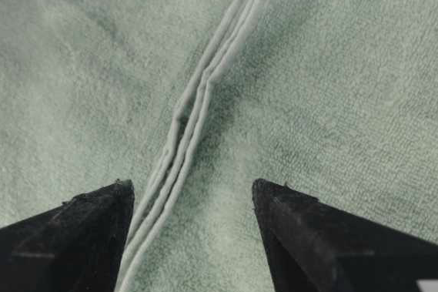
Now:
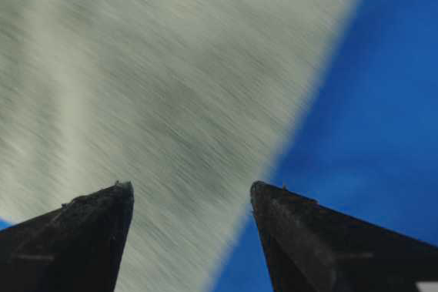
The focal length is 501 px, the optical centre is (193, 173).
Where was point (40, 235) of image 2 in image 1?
on the gripper
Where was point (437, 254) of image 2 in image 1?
on the gripper
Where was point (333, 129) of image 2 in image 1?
out of view
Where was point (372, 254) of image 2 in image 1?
on the gripper
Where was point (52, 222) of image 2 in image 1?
on the gripper
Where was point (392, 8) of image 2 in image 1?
out of view
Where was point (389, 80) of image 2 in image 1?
out of view
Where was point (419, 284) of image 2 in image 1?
on the gripper
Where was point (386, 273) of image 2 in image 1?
on the gripper
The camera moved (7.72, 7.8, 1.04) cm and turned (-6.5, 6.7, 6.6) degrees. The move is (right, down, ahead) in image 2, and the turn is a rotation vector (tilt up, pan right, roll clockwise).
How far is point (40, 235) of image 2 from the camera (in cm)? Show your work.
Match in image 1: it moves with the camera, so can't triangulate
Depth by eye ≈ 10.2 cm
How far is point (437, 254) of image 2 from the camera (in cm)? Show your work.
Match in image 1: it moves with the camera, so can't triangulate
Depth by eye ≈ 8.9 cm
